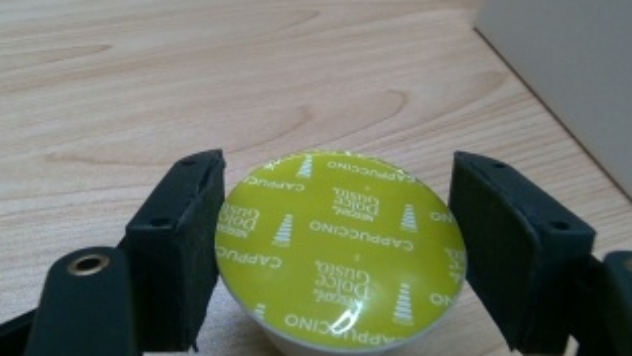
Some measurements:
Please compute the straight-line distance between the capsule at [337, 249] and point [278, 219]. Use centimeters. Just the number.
1.4
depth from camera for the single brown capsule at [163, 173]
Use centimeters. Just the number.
not found
